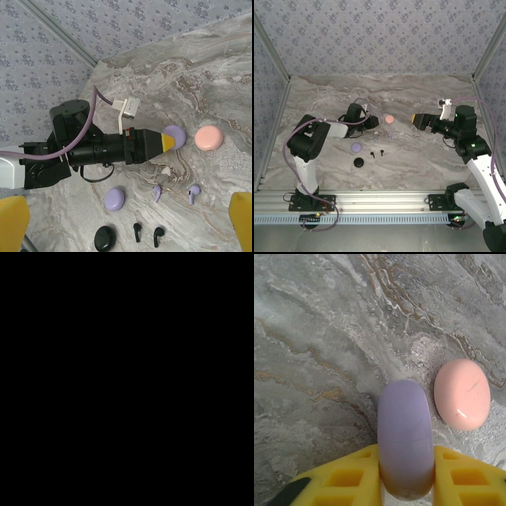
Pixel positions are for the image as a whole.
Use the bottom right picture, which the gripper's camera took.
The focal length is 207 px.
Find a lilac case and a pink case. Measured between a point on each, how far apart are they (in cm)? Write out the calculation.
Lilac case: pixel (405, 422), depth: about 6.9 cm
Pink case: pixel (462, 393), depth: about 12.9 cm
Offset in the image plane: about 3.7 cm
Depth offset = 12.9 - 6.9 = 6.0 cm
Straight-line distance = sqrt(offset in the image plane^2 + depth offset^2) = sqrt(3.7^2 + 6.0^2) = 7.0 cm
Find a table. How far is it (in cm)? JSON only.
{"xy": [296, 332], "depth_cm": 8.9}
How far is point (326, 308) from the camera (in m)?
0.100
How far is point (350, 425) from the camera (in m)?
0.098
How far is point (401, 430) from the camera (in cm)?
6.8
